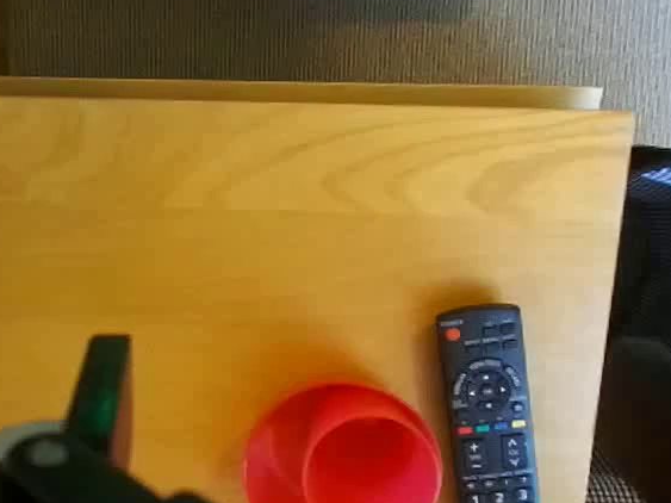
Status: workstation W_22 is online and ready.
Input: Need depth of the black remote at pixel (x=492, y=432) from the camera.
Output: ~556 millimeters
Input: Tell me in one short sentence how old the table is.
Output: The photo can't show the table's age.
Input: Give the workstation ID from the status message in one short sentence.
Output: The workstation ID is W_22.
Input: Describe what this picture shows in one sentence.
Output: A wooden tabletop seen from above holds a red plastic object with a round opening and a dark remote control, with part of a dark gripper at the lower left and carpet beyond the table's edge.
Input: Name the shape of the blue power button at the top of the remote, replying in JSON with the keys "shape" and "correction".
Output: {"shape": "round", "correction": "The power button is red, not blue."}
